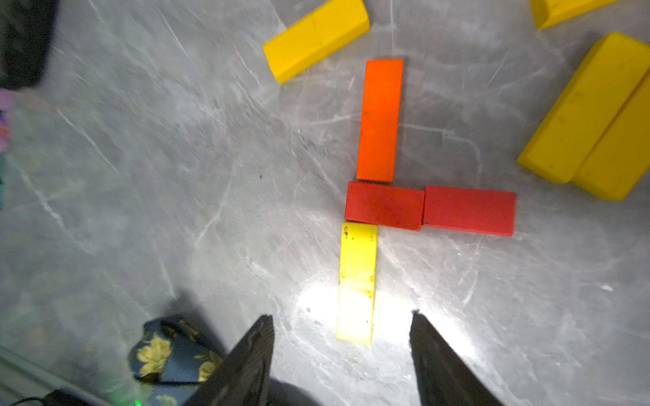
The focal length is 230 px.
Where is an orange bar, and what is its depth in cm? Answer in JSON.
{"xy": [382, 92], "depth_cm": 17.8}
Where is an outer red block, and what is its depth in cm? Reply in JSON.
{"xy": [380, 205], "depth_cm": 17.8}
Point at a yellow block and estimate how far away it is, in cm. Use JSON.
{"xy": [337, 23], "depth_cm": 18.6}
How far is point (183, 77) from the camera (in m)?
0.238
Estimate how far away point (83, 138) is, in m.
0.270
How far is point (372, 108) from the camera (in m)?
0.180
